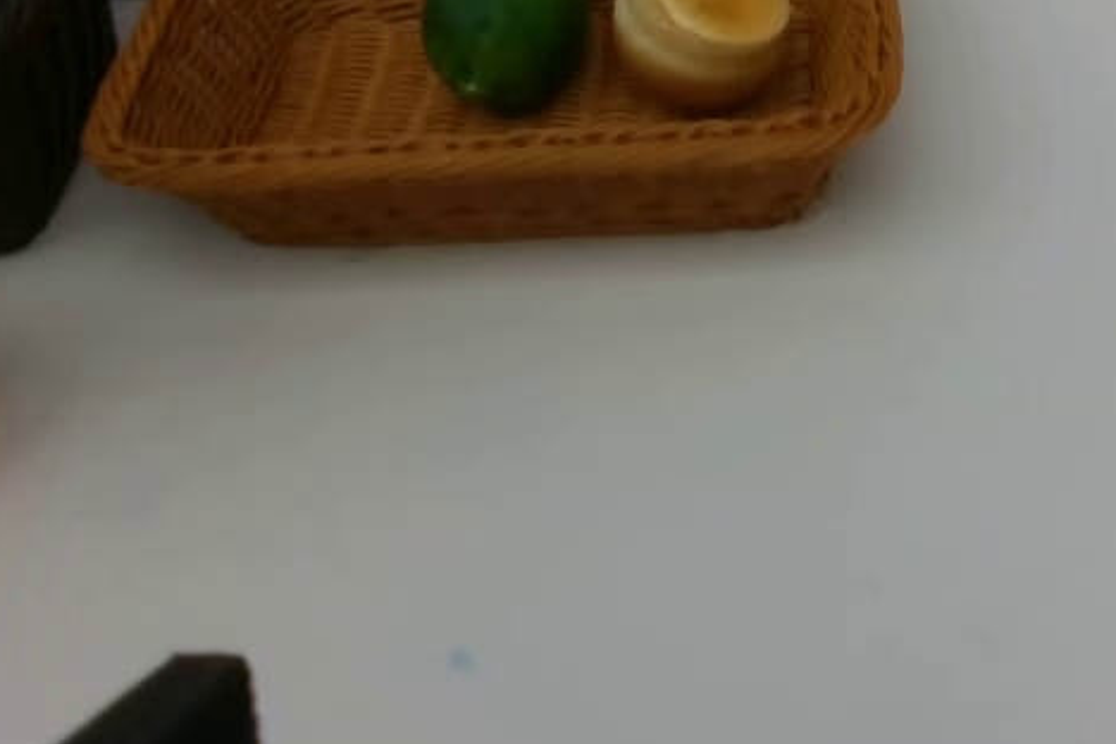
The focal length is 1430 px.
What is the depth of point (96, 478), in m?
0.50
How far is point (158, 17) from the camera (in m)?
0.57
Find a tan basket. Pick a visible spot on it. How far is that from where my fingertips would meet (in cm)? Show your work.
Where the fingertips would meet: pixel (745, 717), depth: about 12.0 cm
Tan basket: pixel (273, 94), depth: about 62.2 cm
Ahead = object depth - fingertip depth = 62.2 - 12.0 = 50.2 cm
Right of the fingertips: about -18.4 cm
Down from the fingertips: about -14.0 cm
Straight-line distance = sqrt(ahead^2 + right^2 + down^2) = sqrt(50.2^2 + (-18.4)^2 + (-14.0)^2) = 55.3 cm
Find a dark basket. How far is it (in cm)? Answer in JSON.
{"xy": [22, 39], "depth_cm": 53.5}
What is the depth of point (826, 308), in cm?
51.7
